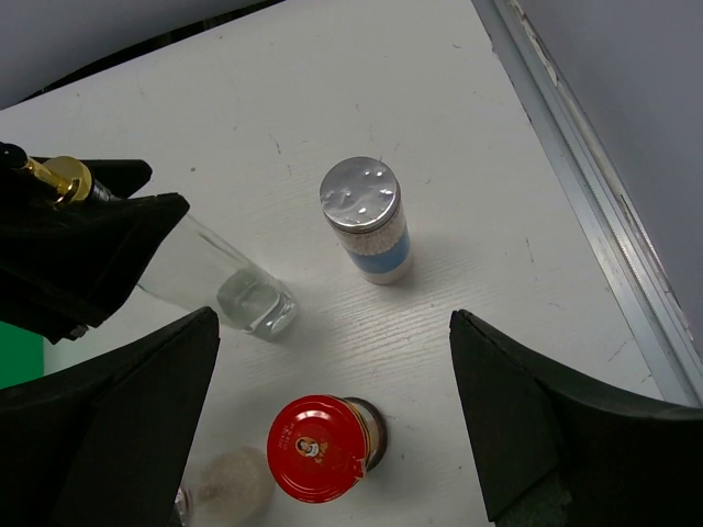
For alignment with the blue-labelled white jar @ 359,191, is a left correction of the hand required? Reply YES or NO. NO
How far laterally do the gripper fingers have to travel to be aligned with the red-lidded jar @ 327,439? Looks like 0.9 cm to the left.
If the hand keeps moving straight where it points, how far until the fingertips are level with the red-lidded jar @ 327,439? About 0.7 cm, forward only.
Tell me how far into the scene the blue-labelled white jar @ 359,191 sits, measured from the camera. Roughly 30.5 cm.
